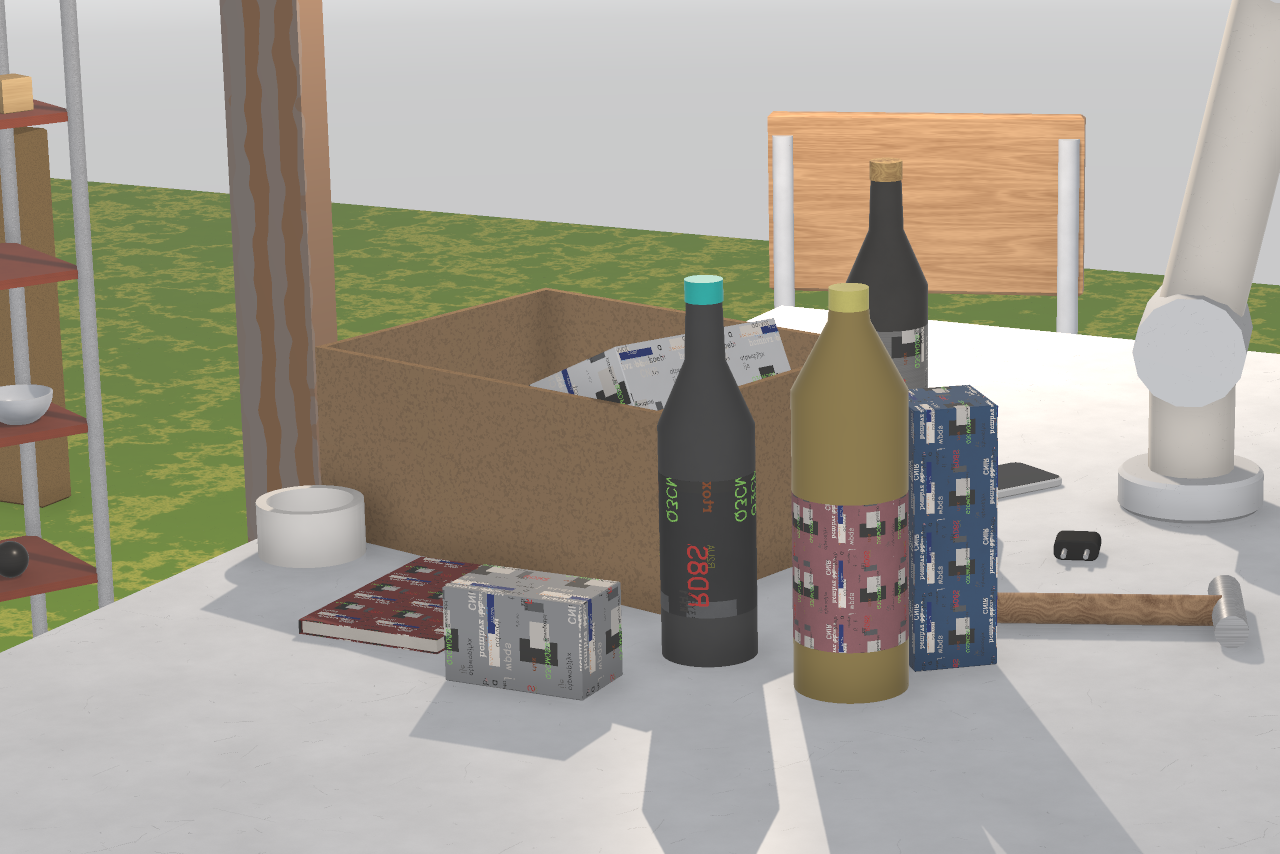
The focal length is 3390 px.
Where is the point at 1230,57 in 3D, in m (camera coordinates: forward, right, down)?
(2.920, 0.508, -0.318)

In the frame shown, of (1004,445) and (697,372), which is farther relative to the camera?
(1004,445)

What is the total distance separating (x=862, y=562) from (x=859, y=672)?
0.282 feet

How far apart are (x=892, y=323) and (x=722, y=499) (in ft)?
1.714

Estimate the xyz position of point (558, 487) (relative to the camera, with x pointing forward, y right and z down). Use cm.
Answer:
(282.2, -6.8, 5.0)

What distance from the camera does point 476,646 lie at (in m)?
2.603

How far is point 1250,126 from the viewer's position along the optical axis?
9.579 ft

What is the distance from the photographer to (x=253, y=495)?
4.237 meters

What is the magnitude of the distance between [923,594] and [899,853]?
382 millimetres

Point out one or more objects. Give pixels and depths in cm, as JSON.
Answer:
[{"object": "bottle", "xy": [707, 498], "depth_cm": 260.6}]

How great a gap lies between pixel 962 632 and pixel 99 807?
2.239 feet

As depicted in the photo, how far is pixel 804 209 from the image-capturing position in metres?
4.541

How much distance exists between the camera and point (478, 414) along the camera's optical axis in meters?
2.867

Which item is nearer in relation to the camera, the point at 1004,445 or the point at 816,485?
the point at 816,485

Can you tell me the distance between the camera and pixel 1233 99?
2920 millimetres

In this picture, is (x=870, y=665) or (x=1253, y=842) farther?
(x=870, y=665)

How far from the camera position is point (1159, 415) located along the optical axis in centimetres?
301.2

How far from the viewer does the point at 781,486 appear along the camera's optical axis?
2.867 meters
